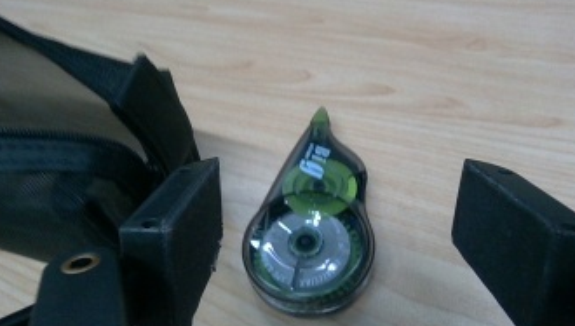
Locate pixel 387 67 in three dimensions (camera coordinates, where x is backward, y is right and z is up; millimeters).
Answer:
(-228, 61, 58)

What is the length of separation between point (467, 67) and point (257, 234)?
0.530 ft

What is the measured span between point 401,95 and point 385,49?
0.046m

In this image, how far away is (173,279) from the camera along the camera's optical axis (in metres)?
0.070

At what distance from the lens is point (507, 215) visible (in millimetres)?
79

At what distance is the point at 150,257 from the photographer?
0.224 ft

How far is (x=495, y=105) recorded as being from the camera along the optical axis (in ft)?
0.637

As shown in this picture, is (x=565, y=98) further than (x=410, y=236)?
Yes

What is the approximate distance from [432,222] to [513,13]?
183mm

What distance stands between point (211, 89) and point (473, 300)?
0.588 feet

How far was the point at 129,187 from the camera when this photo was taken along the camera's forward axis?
0.346 ft

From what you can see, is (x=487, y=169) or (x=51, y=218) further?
(x=51, y=218)

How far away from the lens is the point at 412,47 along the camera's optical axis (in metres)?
0.238

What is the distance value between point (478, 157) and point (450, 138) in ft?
0.054

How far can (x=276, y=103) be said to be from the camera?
0.218 m

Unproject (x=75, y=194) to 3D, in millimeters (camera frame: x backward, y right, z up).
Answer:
(-113, -62, -9)

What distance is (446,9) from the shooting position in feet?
0.864

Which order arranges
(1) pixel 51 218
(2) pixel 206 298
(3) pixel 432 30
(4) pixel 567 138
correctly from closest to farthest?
(1) pixel 51 218 < (2) pixel 206 298 < (4) pixel 567 138 < (3) pixel 432 30

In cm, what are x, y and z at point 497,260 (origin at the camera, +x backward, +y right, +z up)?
(-8.2, 4.7, -2.2)

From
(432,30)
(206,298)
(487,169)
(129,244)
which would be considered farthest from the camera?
(432,30)

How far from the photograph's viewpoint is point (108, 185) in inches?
4.64

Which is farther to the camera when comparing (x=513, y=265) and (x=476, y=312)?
(x=476, y=312)

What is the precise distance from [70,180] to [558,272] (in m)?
0.123
